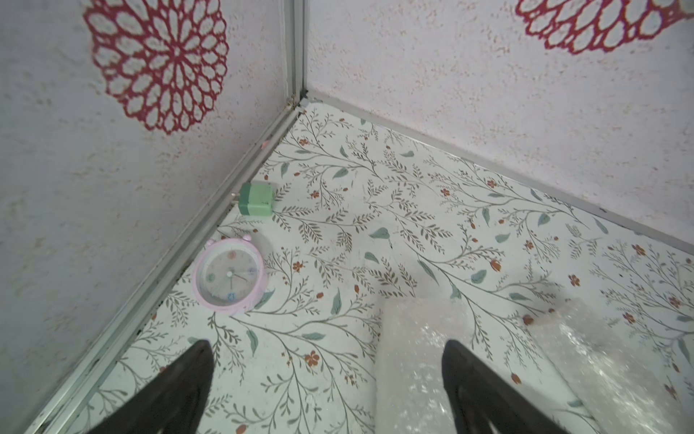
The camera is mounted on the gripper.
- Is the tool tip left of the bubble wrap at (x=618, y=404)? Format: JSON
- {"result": true}
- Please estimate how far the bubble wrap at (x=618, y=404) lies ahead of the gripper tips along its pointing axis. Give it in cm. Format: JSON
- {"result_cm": 7.6}
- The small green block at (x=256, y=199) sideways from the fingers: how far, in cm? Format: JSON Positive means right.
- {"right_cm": -10.4}
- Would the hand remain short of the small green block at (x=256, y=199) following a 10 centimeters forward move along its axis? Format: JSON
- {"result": true}
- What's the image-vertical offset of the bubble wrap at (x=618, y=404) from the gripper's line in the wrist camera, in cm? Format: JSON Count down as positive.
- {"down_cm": 18.3}
